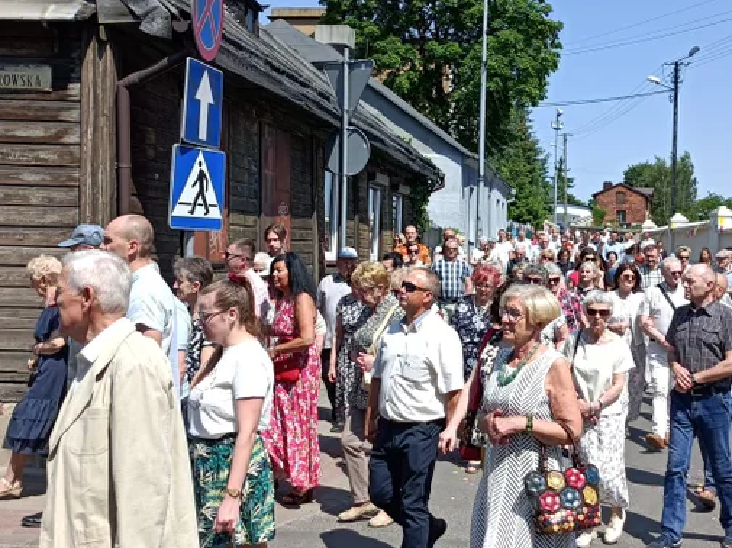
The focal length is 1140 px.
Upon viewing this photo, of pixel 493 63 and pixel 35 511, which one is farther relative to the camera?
pixel 493 63

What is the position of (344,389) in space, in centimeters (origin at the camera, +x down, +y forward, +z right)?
(87, 881, -16)

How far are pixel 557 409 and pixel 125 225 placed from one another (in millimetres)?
2361

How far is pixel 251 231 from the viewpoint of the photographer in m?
14.0

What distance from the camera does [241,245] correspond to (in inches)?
353

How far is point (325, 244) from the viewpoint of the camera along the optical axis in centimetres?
1911

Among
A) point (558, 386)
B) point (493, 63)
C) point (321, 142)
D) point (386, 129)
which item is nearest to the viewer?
point (558, 386)

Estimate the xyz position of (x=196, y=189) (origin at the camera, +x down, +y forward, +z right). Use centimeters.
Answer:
(-57, 773, -112)

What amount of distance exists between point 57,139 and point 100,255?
6.41m

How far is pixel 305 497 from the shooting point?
335 inches

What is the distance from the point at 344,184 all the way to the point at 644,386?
11.3ft

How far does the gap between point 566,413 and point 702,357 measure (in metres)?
2.90

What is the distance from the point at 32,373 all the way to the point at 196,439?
12.1 ft

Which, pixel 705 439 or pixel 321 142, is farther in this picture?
pixel 321 142

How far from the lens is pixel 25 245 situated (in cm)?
981

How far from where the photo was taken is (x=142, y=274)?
574 centimetres

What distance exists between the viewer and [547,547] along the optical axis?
4627 mm

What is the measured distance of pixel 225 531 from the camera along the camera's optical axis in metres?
4.69

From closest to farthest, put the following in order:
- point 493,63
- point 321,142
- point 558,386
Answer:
point 558,386 → point 321,142 → point 493,63

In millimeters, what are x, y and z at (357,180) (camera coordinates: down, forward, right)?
(-1721, 21066, -149)

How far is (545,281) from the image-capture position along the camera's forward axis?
8.55 meters

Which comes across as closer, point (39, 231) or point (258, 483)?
point (258, 483)

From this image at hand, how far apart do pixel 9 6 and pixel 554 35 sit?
112 feet
